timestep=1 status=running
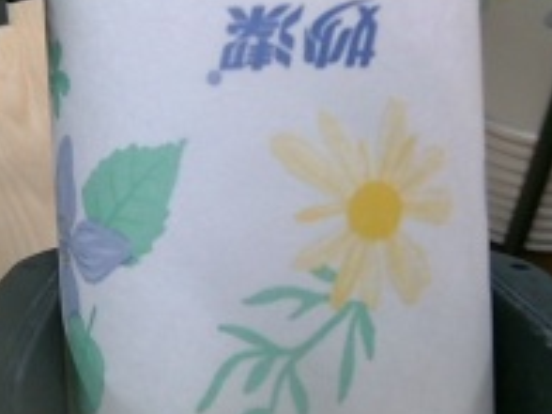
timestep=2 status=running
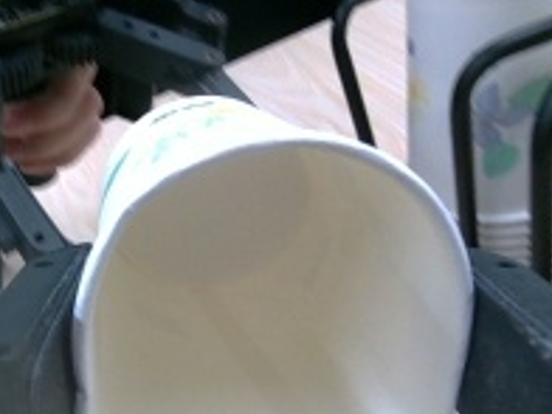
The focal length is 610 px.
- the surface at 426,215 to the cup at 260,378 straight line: 0.05 metres
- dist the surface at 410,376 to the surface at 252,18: 0.95 metres
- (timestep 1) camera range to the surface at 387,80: 0.06 metres
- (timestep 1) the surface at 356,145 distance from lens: 0.05 metres
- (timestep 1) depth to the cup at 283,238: 0.05 metres
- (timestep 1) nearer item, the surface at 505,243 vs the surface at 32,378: the surface at 32,378
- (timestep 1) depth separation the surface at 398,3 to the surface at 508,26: 0.12 metres
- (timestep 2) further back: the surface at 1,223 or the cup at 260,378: the surface at 1,223
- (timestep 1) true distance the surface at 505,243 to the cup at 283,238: 0.16 metres
